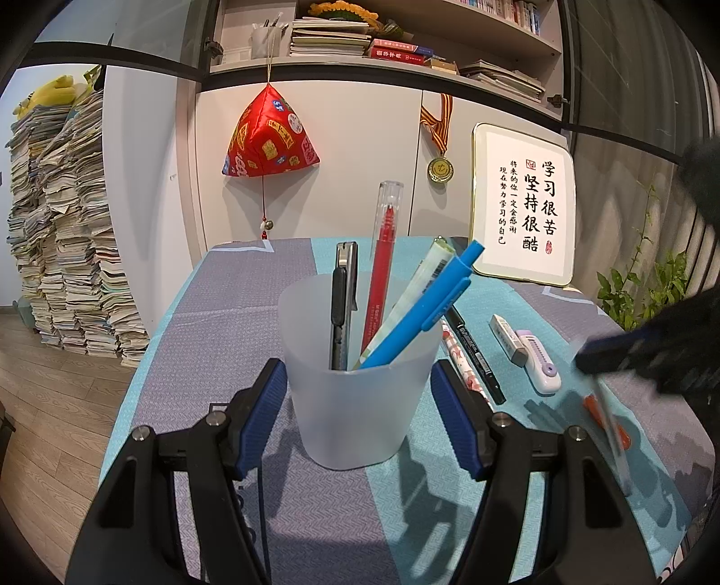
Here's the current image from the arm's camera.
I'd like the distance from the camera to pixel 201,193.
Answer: Somewhere near 21.1 inches.
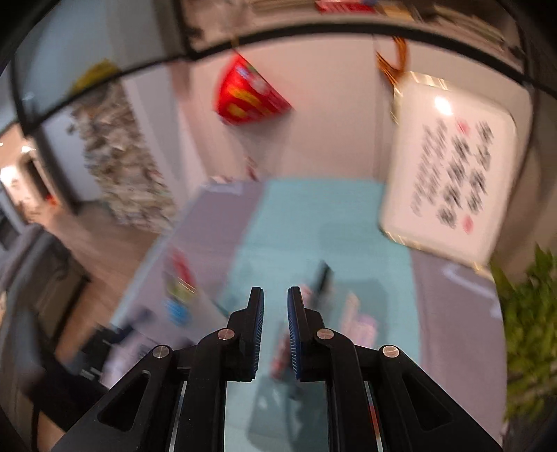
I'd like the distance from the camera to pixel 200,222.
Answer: Somewhere near 15.2 inches.
